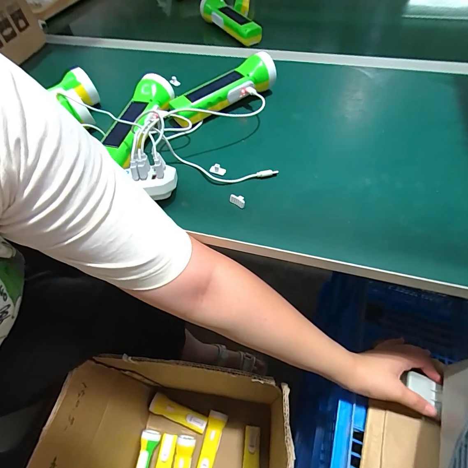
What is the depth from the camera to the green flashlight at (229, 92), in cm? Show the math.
Edge pixels: (181, 115), (274, 63)
Physical size across the view ≈ 16.2 cm
Apparent size = sqrt((274 - 181)^2 + (115 - 63)^2) = 107 px
Focal length ≈ 290 px
Distance = focal length * physical size / apparent size = 290 * 16.2 / 107 = 43.9 cm
